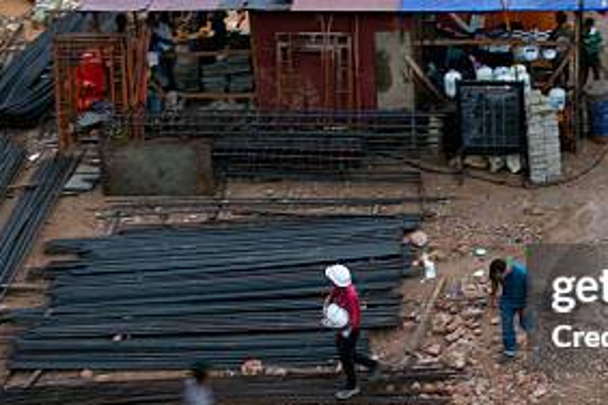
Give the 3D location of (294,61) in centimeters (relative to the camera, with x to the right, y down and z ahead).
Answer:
(-15, -225, 1514)

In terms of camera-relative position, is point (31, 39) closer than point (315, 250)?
No

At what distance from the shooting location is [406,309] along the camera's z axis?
11179 mm

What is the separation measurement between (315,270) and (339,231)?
944 millimetres

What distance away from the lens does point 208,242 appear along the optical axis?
12.7 metres

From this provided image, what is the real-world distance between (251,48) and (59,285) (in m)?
5.18

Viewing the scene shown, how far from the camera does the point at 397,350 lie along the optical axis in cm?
1053

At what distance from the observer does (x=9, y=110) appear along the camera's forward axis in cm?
1647

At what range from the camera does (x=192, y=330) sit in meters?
11.1

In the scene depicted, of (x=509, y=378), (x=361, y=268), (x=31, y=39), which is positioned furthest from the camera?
(x=31, y=39)

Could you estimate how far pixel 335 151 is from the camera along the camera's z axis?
14.1 meters

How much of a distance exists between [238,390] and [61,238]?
4600 millimetres

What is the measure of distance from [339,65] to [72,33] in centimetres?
557

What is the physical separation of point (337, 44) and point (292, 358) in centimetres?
597

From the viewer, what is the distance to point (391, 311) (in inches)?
434

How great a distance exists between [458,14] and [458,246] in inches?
177

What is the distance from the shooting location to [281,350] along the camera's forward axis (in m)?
10.6

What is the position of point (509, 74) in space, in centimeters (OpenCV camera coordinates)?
(313, -195, 1413)

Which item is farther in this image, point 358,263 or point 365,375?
point 358,263

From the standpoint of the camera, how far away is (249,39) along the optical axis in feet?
55.2

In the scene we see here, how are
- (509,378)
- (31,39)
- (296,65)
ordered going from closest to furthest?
1. (509,378)
2. (296,65)
3. (31,39)

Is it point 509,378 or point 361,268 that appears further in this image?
point 361,268

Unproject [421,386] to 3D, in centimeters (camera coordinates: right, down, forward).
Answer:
(122, 191, 985)
